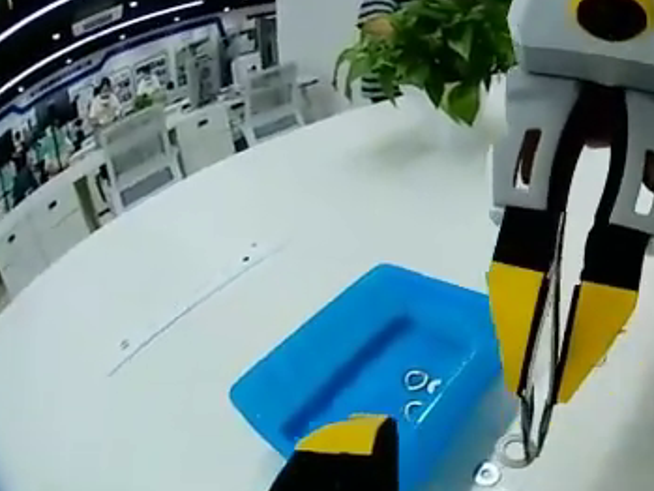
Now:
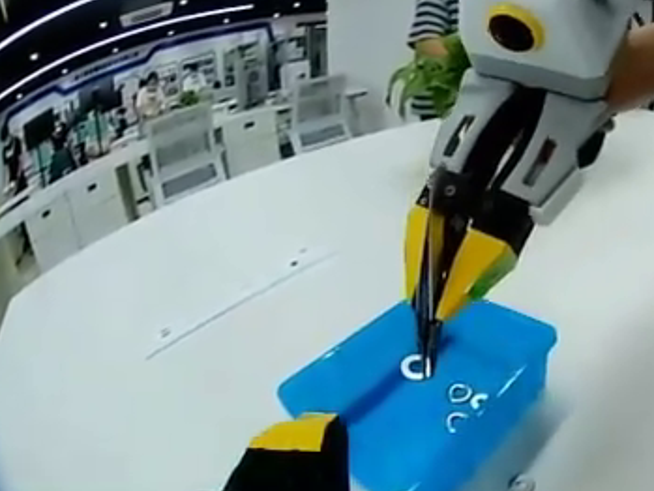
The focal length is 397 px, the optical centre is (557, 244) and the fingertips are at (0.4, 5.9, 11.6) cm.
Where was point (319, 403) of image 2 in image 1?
[273, 401]
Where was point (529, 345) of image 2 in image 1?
[479, 324]
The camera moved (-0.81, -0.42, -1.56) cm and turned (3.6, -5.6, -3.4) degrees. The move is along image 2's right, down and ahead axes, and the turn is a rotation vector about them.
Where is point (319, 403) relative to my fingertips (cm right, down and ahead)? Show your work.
Same point in image 1: (273, 401)
Lens distortion: too large to triangulate
Depth ≈ 22.2 cm
Right of the camera ≈ -16.5 cm
Down from the camera ≈ 11.1 cm
Offset = (right, down, depth) - fingertips = (-16.5, 11.1, 22.2) - (0.4, 5.9, 11.6) = (-16.9, 5.2, 10.6) cm
Between the fingers? no
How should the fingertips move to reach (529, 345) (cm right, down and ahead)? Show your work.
Same point in image 1: (479, 324)
Lens distortion: too large to triangulate
Depth ≈ 29.0 cm
Right of the camera ≈ -2.1 cm
Down from the camera ≈ 7.6 cm
Offset = (right, down, depth) - fingertips = (-2.1, 7.6, 29.0) - (0.4, 5.9, 11.6) = (-2.5, 1.7, 17.4) cm
Between the fingers? no
